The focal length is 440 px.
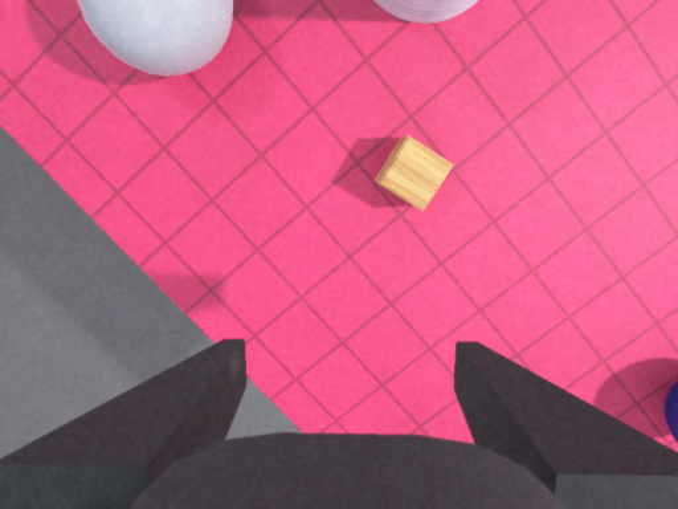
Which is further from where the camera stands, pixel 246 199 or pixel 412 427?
pixel 412 427

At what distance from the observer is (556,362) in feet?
0.913

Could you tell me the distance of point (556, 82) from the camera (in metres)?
0.242

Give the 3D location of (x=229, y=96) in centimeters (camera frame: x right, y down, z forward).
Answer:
(-6.0, -8.7, 24.4)

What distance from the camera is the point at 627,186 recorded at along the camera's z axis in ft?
0.833

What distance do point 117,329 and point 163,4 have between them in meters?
0.989

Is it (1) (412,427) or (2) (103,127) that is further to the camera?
(1) (412,427)

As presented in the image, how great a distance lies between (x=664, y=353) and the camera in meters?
0.277

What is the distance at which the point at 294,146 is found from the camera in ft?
0.819

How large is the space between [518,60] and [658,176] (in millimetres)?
106

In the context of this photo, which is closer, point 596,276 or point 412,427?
point 596,276

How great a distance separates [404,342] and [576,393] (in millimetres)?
116

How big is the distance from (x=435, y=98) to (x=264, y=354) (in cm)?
18.2

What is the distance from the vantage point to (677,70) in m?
0.240

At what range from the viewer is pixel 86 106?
24.5cm

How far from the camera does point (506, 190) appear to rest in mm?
255

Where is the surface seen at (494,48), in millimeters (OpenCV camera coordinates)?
(84, -111, 238)
